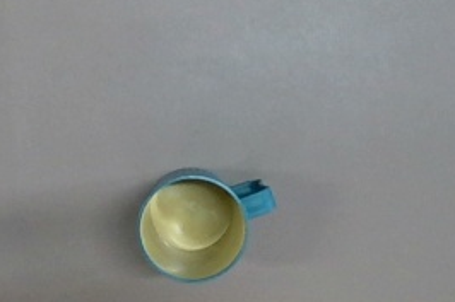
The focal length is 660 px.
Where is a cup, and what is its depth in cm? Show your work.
Location: (195, 219)
Edge pixels: (154, 186), (243, 250)
Size in the image = sqrt((243 - 154)^2 + (250 - 186)^2) = 110 px
Physical size ≈ 9.3 cm
Distance = focal length * physical size / size in the image = 660 * 9.3 / 110 = 55.8 cm
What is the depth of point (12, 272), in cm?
58.9
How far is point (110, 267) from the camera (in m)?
0.589
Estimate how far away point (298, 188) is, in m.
0.587
